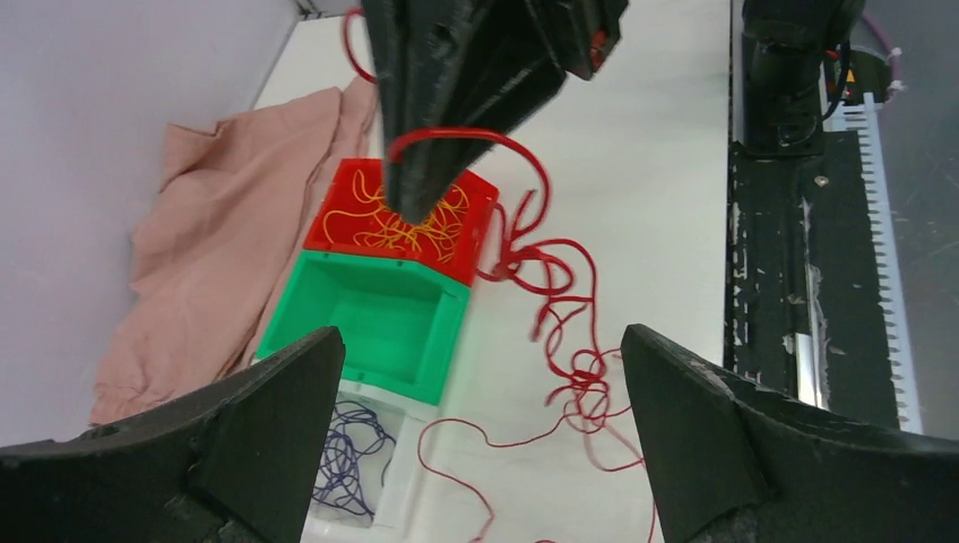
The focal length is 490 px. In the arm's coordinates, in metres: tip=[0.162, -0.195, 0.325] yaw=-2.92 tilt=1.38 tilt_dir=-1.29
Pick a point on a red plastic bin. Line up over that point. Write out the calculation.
Red plastic bin: at (357, 229)
Spot straight below the gripper: (598, 458)
Error right in the picture: about -0.227 m
Error up in the picture: about 0.243 m
Picture right, in the arm's axes = (cos(yaw), sin(yaw)) = (cos(-2.92), sin(-2.92)) = (-0.976, -0.220)
Picture up, in the arm's axes = (-sin(yaw), cos(yaw)) = (0.220, -0.976)
Move = error right * picture right + error up * picture up = -0.227 * (-0.976, -0.220) + 0.243 * (0.220, -0.976) = (0.275, -0.187) m
Target = tip + move = (0.162, -0.195) + (0.275, -0.187) = (0.437, -0.382) m
Distance to move = sqrt(0.275^2 + (-0.187)^2) = 0.333 m
Lined up to begin with (within 0.02 m)? 0.333 >= 0.02, so no
